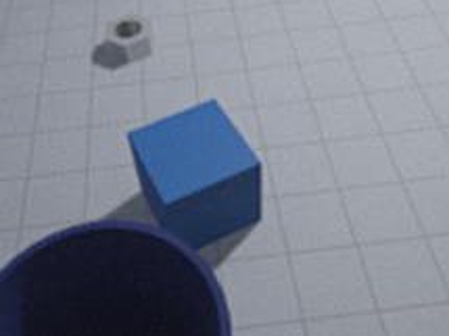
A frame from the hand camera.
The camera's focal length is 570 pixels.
What depth does the camera see the nut at column 128, row 46 at? Reply in plain English.
Answer:
The photo places the nut at column 128, row 46 at a depth of 15.2 inches.
how much farther is pixel column 107, row 157 compared to the block at column 197, row 174
Reply in plain English.
Answer:
The depth of pixel column 107, row 157 minus the depth of the block at column 197, row 174 comes out to 3.0 inches.
When you look at this photo, can you tell me which of the two, pixel column 132, row 22 or pixel column 82, row 313, is positioned farther away from the camera that took it? Reply in plain English.
Answer:
Of pixel column 132, row 22 and pixel column 82, row 313, the one farther from the camera is pixel column 132, row 22.
how far away is pixel column 165, row 305 from the camera in this shot
Reply in plain English.
Answer:
The photo places pixel column 165, row 305 at a depth of 8.4 inches.
Given pixel column 368, row 234 and pixel column 404, row 13, return the one farther from the camera. Reply in plain English.
Answer:
Between pixel column 404, row 13 and pixel column 368, row 234, the one that lies farther from the camera is pixel column 404, row 13.
